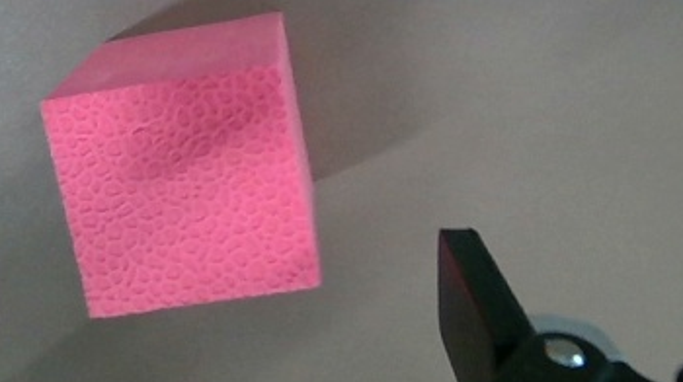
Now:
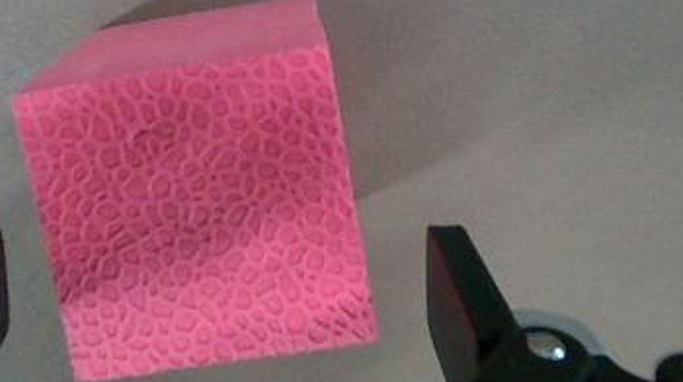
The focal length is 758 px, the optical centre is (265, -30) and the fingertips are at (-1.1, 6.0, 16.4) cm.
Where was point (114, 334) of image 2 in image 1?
[119, 281]
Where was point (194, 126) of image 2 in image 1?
[179, 124]
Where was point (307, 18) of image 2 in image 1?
[270, 37]
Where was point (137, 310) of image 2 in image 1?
[136, 263]
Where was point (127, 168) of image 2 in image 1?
[127, 156]
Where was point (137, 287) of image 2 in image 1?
[136, 246]
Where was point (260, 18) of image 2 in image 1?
[234, 35]
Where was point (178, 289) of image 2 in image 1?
[167, 247]
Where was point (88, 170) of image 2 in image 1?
[98, 158]
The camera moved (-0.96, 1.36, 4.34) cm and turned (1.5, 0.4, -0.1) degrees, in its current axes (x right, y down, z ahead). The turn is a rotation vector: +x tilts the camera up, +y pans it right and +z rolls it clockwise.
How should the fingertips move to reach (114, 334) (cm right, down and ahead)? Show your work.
Same point in image 1: (119, 281)
Lens distortion: small
With the camera's turn undone = (119, 281) rotated by (-1.5, -0.4, 0.1) degrees = (111, 305)
Shift in y = 305 − 334 = -29 px
Pixels from centre = 305 − (-30) = 335 px
Depth = (focal length × move down − pixels from centre × move ahead) ÷ shift = (758 × 1.36 − 335 × 4.34) ÷ (-29) = (1030.88 − 1453.9) ÷ (-29) = -423.02 ÷ (-29) = 14.6 cm
Right of the camera = (x − centre x) × depth ÷ focal length = (114 − 265) × 14.6 ÷ 758 = -2.9 cm
Down from the camera = (y − centre y) × depth ÷ focal length = (334 − (-30)) × 14.6 ÷ 758 = 7.0 cm
Offset = (right, down, depth) − fingertips = (-2.9, 7.0, 14.6) − (-1.1, 6.0, 16.4) = (-1.8, 1.0, -1.8) cm
If I closed now, would that point be between the fingertips? yes
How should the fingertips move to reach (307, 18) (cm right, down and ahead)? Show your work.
Same point in image 1: (270, 37)
Lens distortion: small
With the camera's turn undone = (270, 37) rotated by (-1.5, -0.4, 0.1) degrees = (265, 57)
Shift in x = 265 − 307 = -42 px
Pixels from centre = 265 − 265 = 0 px
Depth = (focal length × move right − pixels from centre × move ahead) ÷ shift = (758 × (-0.96) − 0 × 4.34) ÷ (-42) = (-727.68 − 0) ÷ (-42) = -727.68 ÷ (-42) = 17.3 cm
Right of the camera = (x − centre x) × depth ÷ focal length = (307 − 265) × 17.3 ÷ 758 = 1.0 cm
Down from the camera = (y − centre y) × depth ÷ focal length = (18 − (-30)) × 17.3 ÷ 758 = 1.1 cm
Offset = (right, down, depth) − fingertips = (1.0, 1.1, 17.3) − (-1.1, 6.0, 16.4) = (2.1, -4.9, 0.9) cm
If I closed now, would that point be between the fingertips? no
